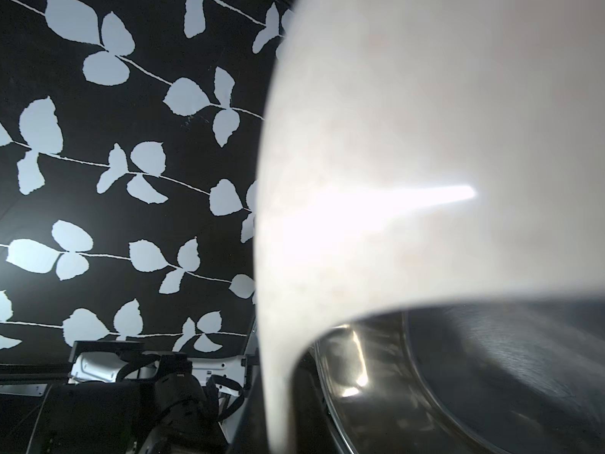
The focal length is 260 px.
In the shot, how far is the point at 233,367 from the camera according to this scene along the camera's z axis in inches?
19.31

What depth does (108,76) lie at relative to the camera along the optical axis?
505mm

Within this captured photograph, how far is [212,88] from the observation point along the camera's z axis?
2.007 feet

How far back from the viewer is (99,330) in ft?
2.011

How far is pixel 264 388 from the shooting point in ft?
0.252

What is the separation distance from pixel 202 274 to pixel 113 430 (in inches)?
22.46

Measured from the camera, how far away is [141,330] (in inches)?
26.19

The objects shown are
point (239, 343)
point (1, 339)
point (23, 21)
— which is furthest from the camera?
point (239, 343)

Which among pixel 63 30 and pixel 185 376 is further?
pixel 63 30

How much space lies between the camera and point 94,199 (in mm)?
542

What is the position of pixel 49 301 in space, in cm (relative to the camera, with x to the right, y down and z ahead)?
(-59.4, 16.3, 54.4)

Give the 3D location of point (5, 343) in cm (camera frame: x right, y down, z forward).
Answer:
(-68.3, 24.9, 52.0)

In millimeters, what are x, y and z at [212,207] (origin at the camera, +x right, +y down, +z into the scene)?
(-249, -48, 681)

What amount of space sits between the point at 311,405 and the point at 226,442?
15.4 cm

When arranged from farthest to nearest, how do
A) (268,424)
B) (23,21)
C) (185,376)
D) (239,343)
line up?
(239,343)
(23,21)
(185,376)
(268,424)

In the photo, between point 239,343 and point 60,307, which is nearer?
point 60,307

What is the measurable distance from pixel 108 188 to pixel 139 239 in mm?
132

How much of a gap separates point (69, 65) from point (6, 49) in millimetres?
92

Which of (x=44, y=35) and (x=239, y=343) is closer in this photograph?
(x=44, y=35)

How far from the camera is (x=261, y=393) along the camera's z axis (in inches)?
2.93

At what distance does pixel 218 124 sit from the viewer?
63.9cm

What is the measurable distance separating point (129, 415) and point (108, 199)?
535mm

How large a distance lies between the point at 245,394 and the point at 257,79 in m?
0.666
